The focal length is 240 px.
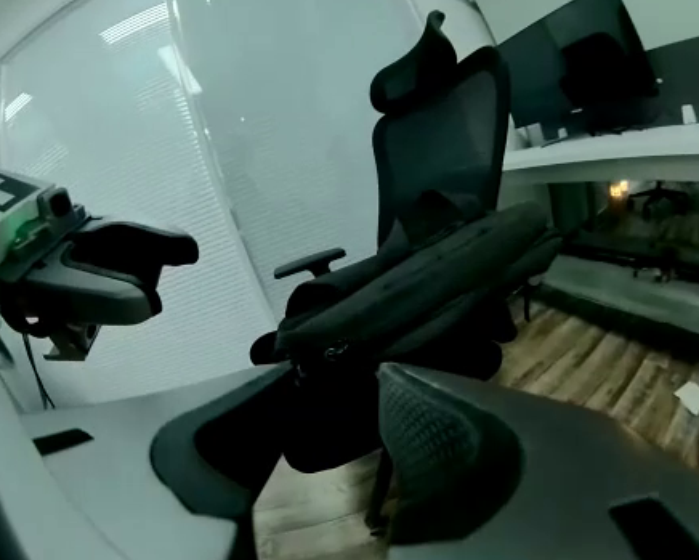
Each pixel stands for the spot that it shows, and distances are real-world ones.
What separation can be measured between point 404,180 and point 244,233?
2.148ft

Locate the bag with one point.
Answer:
(430, 280)

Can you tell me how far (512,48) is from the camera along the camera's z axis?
0.638 metres

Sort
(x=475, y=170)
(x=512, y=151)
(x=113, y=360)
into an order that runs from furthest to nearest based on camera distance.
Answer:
1. (x=512, y=151)
2. (x=113, y=360)
3. (x=475, y=170)

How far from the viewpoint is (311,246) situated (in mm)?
1006

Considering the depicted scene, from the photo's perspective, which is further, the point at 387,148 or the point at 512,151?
the point at 512,151

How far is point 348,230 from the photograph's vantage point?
3.385 feet

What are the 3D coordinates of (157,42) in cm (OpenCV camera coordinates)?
(-84.0, -102.4, 56.2)

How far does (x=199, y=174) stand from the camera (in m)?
0.802

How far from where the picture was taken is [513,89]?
75.6 cm

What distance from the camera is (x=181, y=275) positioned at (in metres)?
0.883

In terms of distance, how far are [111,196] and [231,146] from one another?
0.581m

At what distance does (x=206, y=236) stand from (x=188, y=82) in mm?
676

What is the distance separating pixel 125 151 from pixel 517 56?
170.1cm

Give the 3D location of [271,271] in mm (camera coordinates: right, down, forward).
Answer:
(-326, -29, 987)

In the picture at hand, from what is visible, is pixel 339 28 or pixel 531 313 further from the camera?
pixel 531 313

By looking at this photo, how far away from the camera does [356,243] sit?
1057mm

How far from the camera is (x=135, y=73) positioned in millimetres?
579
